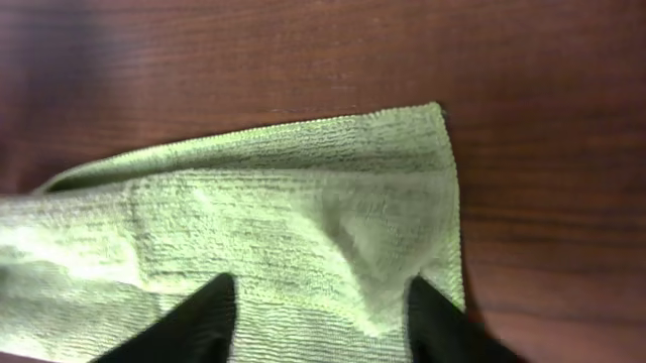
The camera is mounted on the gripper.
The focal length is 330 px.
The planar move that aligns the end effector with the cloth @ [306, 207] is 0.2 inches left and 0.4 inches up.
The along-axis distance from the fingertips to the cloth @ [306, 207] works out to 1.5 inches.
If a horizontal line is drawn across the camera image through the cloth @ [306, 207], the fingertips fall below it.
